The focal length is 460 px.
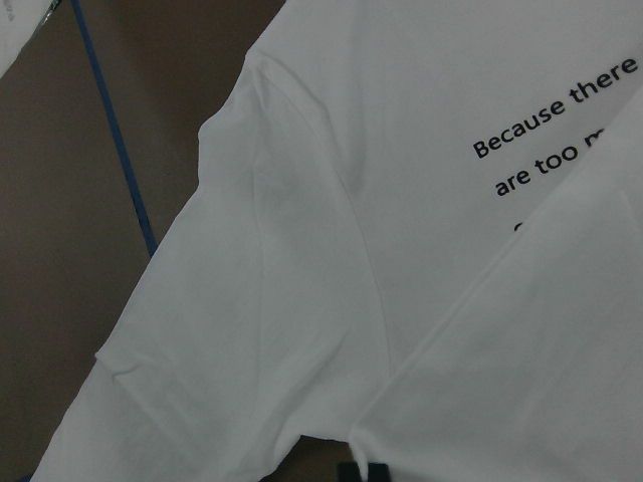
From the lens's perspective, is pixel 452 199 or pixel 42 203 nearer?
pixel 452 199

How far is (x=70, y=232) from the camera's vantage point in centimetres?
42.1

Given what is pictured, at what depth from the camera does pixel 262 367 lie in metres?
0.30

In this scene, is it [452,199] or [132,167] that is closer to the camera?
[452,199]

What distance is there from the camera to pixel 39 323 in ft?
1.43

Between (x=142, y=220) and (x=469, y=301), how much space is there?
273 mm

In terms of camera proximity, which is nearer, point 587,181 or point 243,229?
point 587,181

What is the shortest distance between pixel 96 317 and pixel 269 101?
236 mm

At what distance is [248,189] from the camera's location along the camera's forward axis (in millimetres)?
320

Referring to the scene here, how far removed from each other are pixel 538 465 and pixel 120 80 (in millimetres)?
408

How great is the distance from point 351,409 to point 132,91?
0.31m

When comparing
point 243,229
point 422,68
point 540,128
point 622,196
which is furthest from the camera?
point 243,229

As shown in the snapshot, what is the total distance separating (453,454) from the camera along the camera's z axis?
19.3cm

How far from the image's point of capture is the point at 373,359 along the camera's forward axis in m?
0.27

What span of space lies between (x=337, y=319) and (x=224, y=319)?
0.09 meters

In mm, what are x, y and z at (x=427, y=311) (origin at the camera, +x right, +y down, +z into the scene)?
(57, 39, 252)

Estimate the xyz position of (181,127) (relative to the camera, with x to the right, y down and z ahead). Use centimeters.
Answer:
(-10.9, -8.7, 35.8)

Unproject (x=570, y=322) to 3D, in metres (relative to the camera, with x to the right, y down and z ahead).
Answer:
(0.111, 0.037, 0.208)

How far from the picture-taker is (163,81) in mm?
372

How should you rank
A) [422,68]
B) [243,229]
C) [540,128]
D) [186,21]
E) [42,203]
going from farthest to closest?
[42,203]
[186,21]
[243,229]
[422,68]
[540,128]

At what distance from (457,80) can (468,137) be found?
0.03 metres

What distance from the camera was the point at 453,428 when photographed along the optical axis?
7.74 inches

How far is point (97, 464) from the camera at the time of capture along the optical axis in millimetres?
379
